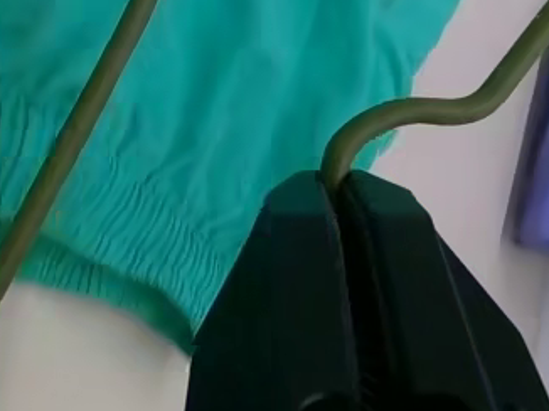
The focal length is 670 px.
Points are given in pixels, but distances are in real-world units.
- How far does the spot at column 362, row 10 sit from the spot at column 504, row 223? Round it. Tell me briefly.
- About 38 cm, straight-line.
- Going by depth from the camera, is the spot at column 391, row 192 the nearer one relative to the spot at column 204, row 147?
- yes
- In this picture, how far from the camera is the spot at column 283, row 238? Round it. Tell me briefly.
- The spot at column 283, row 238 sits about 8 cm away.
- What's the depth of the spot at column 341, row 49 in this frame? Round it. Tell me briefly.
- Around 26 cm.
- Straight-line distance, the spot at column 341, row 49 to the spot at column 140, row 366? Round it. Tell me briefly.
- I'd say 14 cm.
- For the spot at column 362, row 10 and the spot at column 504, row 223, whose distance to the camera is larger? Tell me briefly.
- I'd go with the spot at column 504, row 223.
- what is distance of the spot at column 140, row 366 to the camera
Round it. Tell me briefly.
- That's 22 cm.
